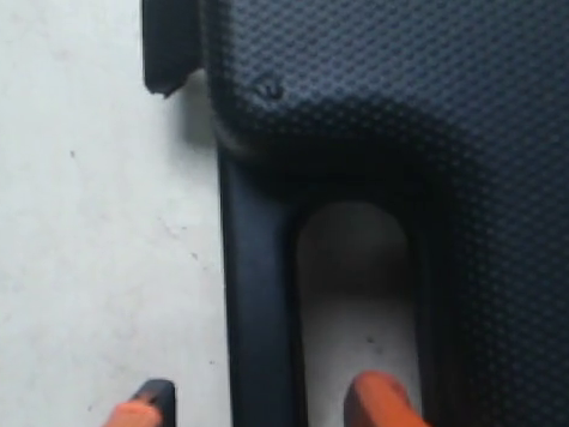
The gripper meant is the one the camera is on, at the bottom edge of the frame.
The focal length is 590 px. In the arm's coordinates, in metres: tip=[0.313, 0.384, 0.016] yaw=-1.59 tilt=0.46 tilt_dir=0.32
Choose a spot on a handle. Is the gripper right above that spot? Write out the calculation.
Handle: at (264, 301)
Where the gripper would land: (265, 418)
Gap right in the picture ≈ 0.003 m
Gap up in the picture ≈ 0.023 m
Picture right, in the arm's axes = (cos(yaw), sin(yaw)) = (cos(-1.59), sin(-1.59)) = (-0.019, -1.000)
Picture up, in the arm's axes = (-sin(yaw), cos(yaw)) = (1.000, -0.019)
Move = gap right * picture right + gap up * picture up = 0.003 * (-0.019, -1.000) + 0.023 * (1.000, -0.019) = (0.023, -0.003) m
New position = tip + move = (0.313, 0.384) + (0.023, -0.003) = (0.336, 0.381) m
Distance to move = sqrt(0.023^2 + (-0.003)^2) = 0.023 m
Lined up (within 0.02 m)? 0.023 >= 0.02, so no
